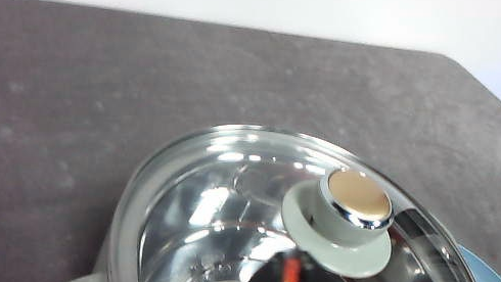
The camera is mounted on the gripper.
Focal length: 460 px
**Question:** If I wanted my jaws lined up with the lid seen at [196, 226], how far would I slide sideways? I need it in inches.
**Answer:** For the lid seen at [196, 226]: 2.6 in left.

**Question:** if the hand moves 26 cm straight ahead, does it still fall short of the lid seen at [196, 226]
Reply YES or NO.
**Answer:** NO.

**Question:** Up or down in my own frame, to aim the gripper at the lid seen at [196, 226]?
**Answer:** Go down.

